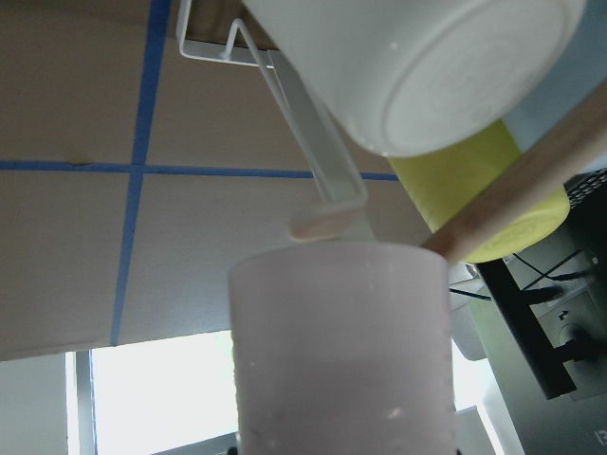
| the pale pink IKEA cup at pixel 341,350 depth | 0.095 m. |
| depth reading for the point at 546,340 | 0.574 m. |
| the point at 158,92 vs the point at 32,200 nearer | The point at 158,92. |
